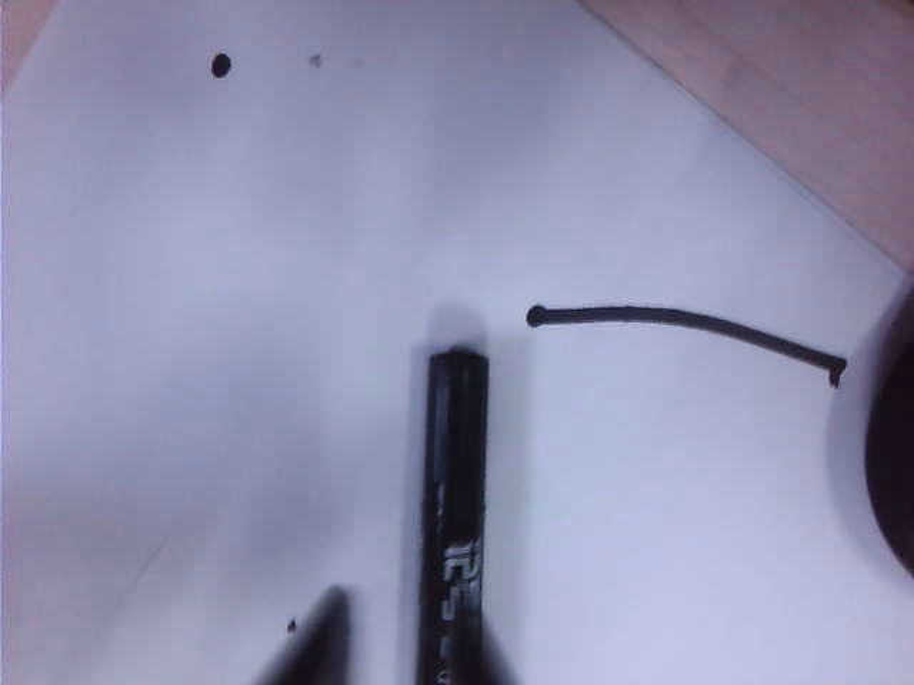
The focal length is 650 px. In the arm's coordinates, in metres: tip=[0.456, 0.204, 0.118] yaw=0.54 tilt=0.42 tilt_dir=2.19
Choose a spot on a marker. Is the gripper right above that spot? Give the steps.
Marker: pixel (454, 514)
Spot straight below the gripper: (440, 462)
Gap right in the picture ~ 0.004 m
Gap up in the picture ~ -0.013 m
Picture right, in the arm's axes = (cos(yaw), sin(yaw)) = (cos(0.54), sin(0.54)) = (0.858, 0.514)
Picture up, in the arm's axes = (-sin(yaw), cos(yaw)) = (-0.514, 0.858)
Move = gap right * picture right + gap up * picture up = 0.004 * (0.858, 0.514) + (-0.013) * (-0.514, 0.858) = (0.010, -0.009) m
New position = tip + move = (0.456, 0.204) + (0.010, -0.009) = (0.466, 0.195) m
Distance to move = sqrt(0.010**2 + (-0.009)**2) = 0.013 m
Lined up (within 0.02 m)? 0.013 < 0.02, so yes
